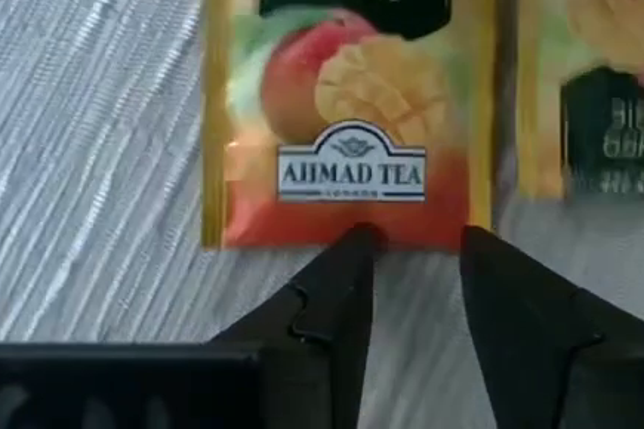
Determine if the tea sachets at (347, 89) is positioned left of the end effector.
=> Yep.
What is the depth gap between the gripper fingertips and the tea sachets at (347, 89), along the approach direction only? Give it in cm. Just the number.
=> 1
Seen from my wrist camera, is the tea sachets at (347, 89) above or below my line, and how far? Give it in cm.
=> up: 4
